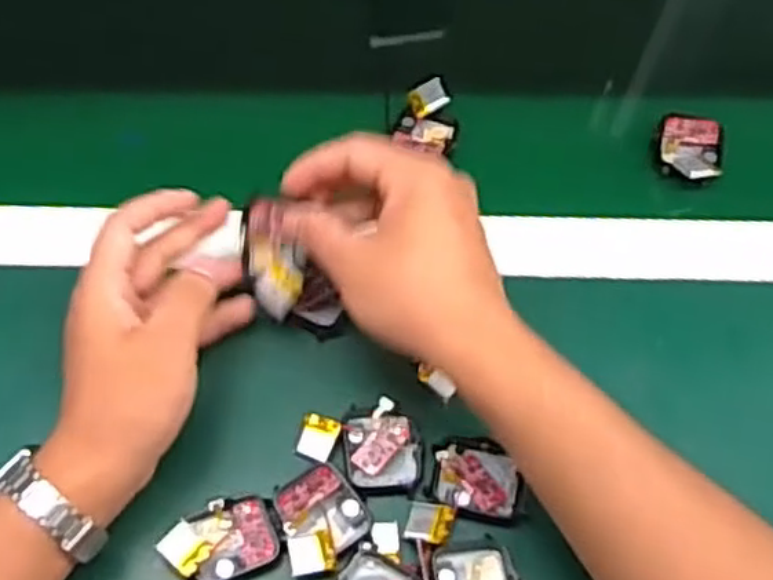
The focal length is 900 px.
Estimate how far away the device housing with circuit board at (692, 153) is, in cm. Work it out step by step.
Opposite edges: (688, 115), (688, 183)
Actual span ~ 4.0 cm
Span in the image = 183 - 115 = 68 px
Depth = focal length * actual span / span in the image = 900 * 4.0 / 68 = 52.9 cm
